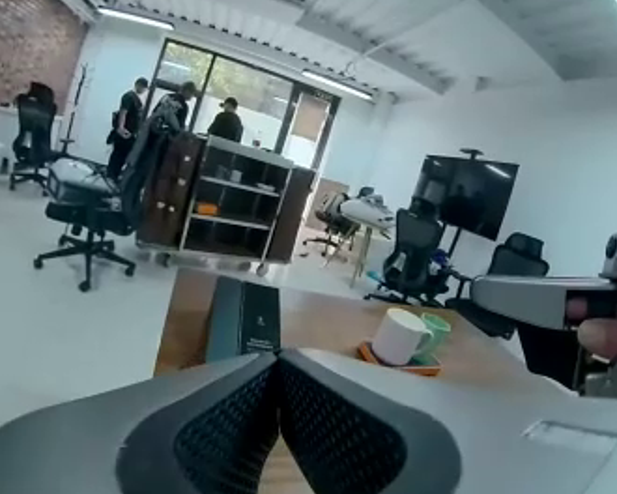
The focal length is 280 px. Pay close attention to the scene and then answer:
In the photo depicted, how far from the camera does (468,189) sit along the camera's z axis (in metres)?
2.453

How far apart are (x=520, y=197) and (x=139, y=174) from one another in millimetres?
2984

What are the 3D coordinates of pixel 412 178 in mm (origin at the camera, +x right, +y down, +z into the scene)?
(1394, -873, 3624)

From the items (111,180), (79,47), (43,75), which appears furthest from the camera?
(79,47)

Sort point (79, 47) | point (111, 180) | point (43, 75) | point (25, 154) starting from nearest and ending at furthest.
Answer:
point (111, 180)
point (25, 154)
point (43, 75)
point (79, 47)

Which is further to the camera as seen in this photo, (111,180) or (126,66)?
(126,66)

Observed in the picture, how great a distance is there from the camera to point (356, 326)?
677 mm

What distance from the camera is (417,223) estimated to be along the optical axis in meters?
2.229

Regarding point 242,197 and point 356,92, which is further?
point 356,92

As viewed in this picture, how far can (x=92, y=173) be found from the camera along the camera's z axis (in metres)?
1.280

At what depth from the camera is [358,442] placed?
0.081 m

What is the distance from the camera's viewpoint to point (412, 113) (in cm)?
381.5

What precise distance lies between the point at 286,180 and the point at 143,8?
12.652ft

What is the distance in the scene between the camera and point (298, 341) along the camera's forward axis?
548 millimetres

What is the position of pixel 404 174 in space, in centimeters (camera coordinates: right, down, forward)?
(134.5, -96.1, 376.5)

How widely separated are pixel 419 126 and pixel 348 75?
1440mm

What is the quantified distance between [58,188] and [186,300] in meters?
1.365

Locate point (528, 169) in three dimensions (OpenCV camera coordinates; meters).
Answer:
(1.996, -0.618, 2.196)

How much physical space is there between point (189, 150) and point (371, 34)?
256.6 centimetres

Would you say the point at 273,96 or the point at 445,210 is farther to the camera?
the point at 273,96

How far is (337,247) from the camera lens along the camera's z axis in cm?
359.2

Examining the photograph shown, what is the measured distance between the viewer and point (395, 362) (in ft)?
1.733

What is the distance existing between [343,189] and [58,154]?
13.651 feet
